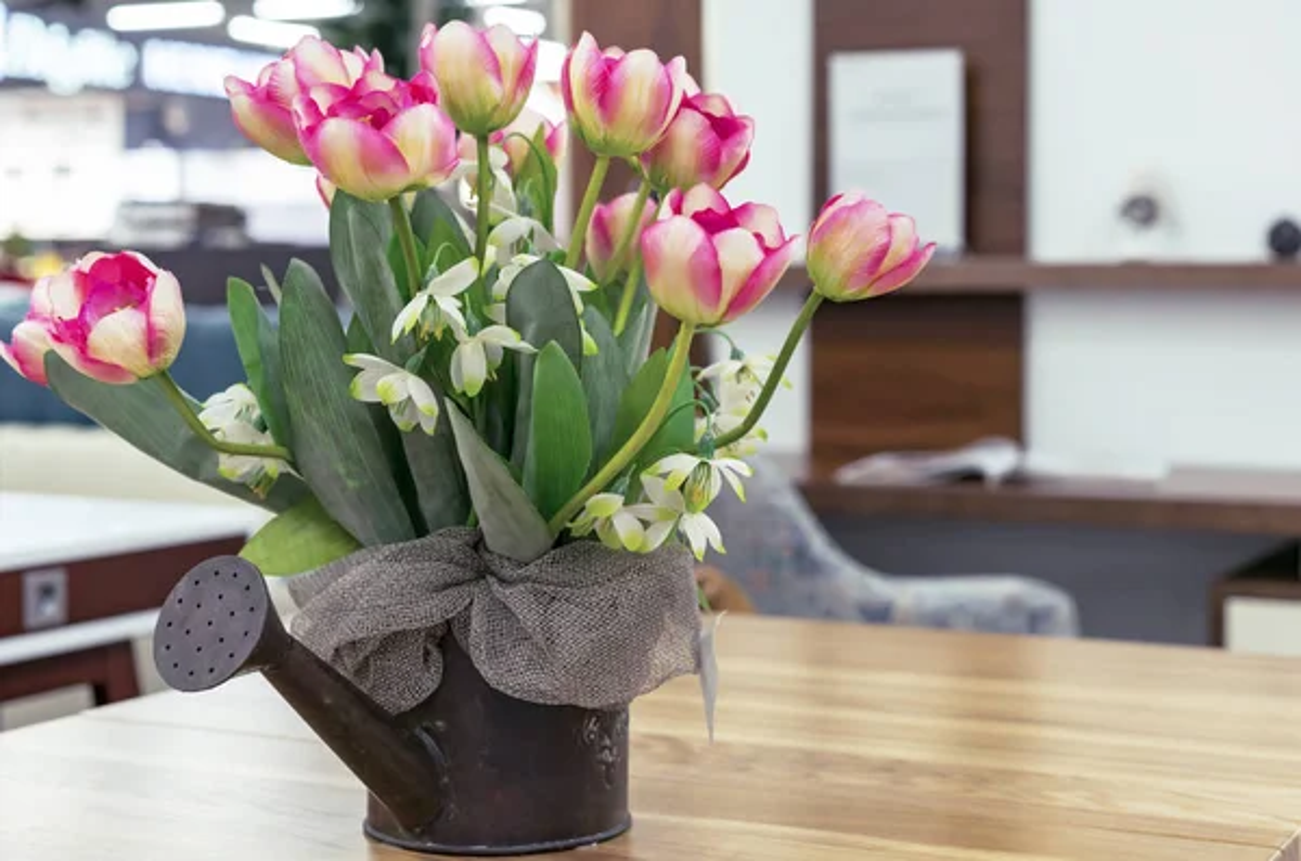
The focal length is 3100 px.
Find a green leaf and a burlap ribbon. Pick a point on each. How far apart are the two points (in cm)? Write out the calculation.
Green leaf: at (332, 419), depth ≈ 157.0 cm
Burlap ribbon: at (506, 621), depth ≈ 157.4 cm
Difference in the image plane ≈ 13.5 cm
Depth difference = 157.4 − 157.0 = 0.4 cm
Total distance = √(difference in the image plane² + depth difference²) = √(13.5² + 0.4²) = 13.5 cm
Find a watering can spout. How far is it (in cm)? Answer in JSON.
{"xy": [311, 686], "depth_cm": 151.7}
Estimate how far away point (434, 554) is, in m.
1.577
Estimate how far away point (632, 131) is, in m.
1.542
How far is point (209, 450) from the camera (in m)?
1.578
